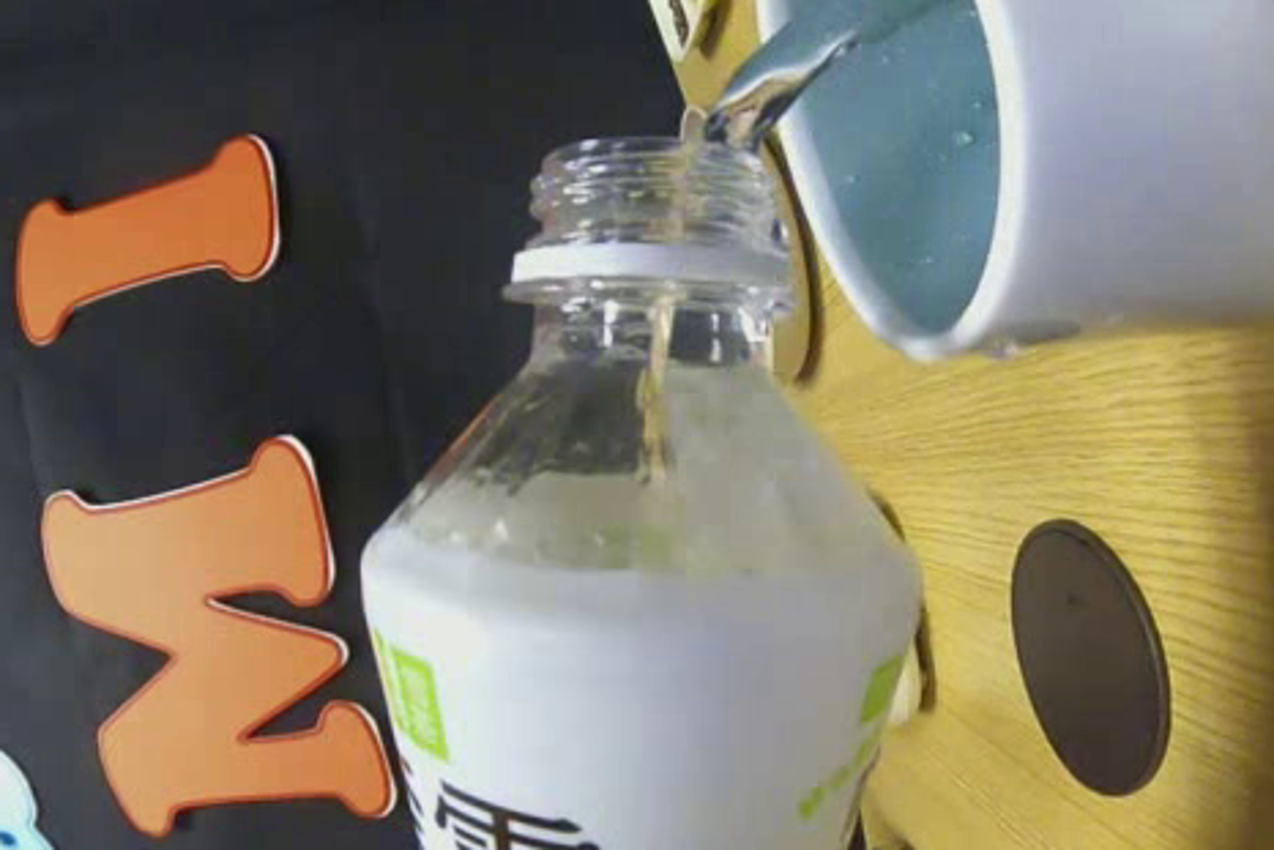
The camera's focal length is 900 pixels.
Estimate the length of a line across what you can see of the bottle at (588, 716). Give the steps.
True size ≈ 5.3 cm
Edge pixels: (396, 749), (906, 663)
Size in pixels = √((906 − 396)² + (749 − 663)²) = 517 px
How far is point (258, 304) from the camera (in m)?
0.695
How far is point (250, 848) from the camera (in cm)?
73.2
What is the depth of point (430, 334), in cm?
69.2
